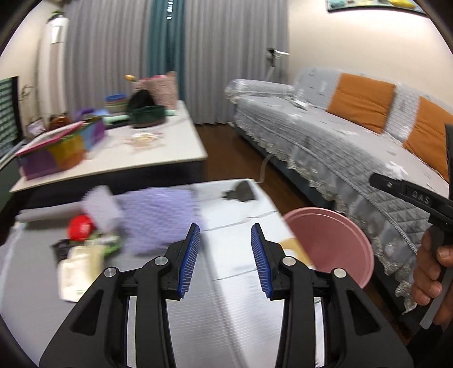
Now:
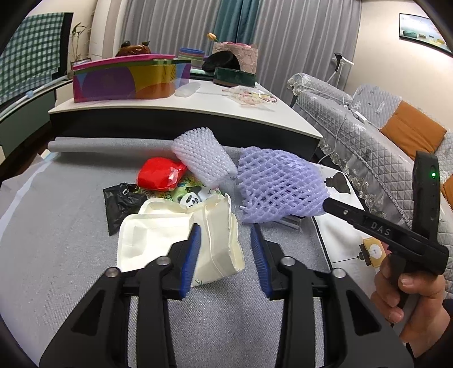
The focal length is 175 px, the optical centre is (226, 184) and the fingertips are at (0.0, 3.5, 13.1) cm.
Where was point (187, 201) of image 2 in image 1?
[96, 245]
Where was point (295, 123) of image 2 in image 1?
[181, 153]
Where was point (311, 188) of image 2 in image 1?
[177, 216]
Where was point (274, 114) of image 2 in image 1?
[163, 149]
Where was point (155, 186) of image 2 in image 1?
[76, 238]
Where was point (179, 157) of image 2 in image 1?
[87, 213]
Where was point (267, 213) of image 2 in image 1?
[148, 244]
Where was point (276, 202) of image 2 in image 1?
[152, 234]
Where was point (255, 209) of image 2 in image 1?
[139, 243]
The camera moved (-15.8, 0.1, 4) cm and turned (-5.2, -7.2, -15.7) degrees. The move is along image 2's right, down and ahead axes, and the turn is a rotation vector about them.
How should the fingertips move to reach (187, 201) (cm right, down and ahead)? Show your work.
In image 1: (96, 245)
Lens distortion: too large to triangulate
Estimated depth ~ 21.5 cm
Right of the camera ~ -5.0 cm
Down from the camera ~ 2.1 cm
From the fingertips = (right, down, depth) - fingertips = (-5.0, 2.1, 21.5) - (0.0, 3.5, 13.1) = (-5.0, -1.4, 8.4) cm
Would closing now pinch that exact spot? no
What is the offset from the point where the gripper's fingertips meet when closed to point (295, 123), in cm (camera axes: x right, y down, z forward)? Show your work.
In image 1: (181, 153)
Lens distortion: too large to triangulate
Estimated depth ~ 29.8 cm
Right of the camera ~ 13.0 cm
Down from the camera ~ -11.5 cm
From the fingertips = (right, down, depth) - fingertips = (13.0, -11.5, 29.8) - (0.0, 3.5, 13.1) = (13.0, -15.0, 16.7) cm
Would closing now pinch that exact spot? no
